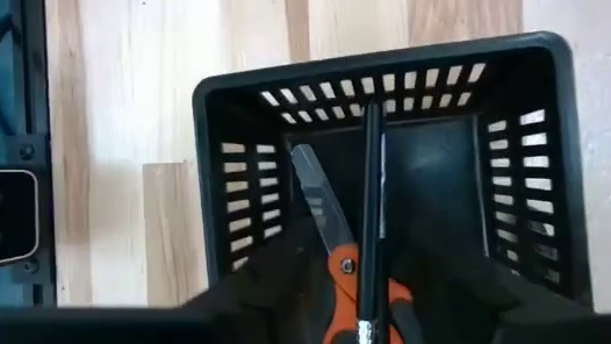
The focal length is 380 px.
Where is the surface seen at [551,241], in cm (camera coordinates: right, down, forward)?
(7.1, 2.0, 10.5)

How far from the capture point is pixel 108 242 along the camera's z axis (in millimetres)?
197

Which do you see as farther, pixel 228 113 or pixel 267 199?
pixel 267 199

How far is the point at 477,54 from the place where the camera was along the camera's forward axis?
0.102 m

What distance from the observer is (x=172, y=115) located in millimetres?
185

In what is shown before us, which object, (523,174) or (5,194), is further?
(5,194)

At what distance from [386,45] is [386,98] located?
42 millimetres

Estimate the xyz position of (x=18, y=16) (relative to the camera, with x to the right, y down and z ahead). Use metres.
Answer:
(-0.153, -0.083, 0.205)

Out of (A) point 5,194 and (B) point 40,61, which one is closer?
(A) point 5,194

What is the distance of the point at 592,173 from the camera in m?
0.143

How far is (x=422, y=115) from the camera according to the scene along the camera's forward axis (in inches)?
5.95

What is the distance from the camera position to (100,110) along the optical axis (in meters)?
0.194

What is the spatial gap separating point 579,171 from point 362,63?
6.4 cm

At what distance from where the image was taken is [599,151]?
0.142 m

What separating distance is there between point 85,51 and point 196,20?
0.064 m

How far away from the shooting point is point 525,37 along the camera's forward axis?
98 mm
